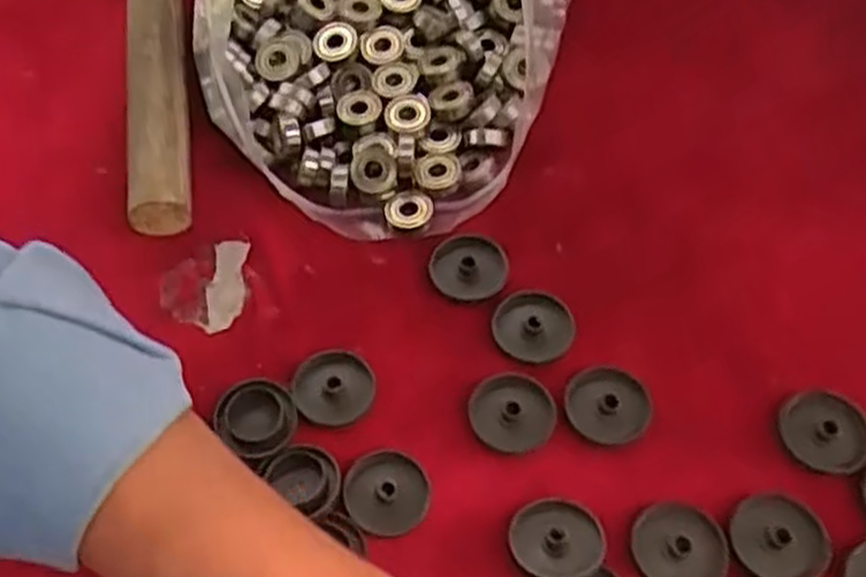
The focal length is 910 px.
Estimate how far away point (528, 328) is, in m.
0.374
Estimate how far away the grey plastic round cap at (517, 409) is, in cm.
35.9
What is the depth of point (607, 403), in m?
0.353
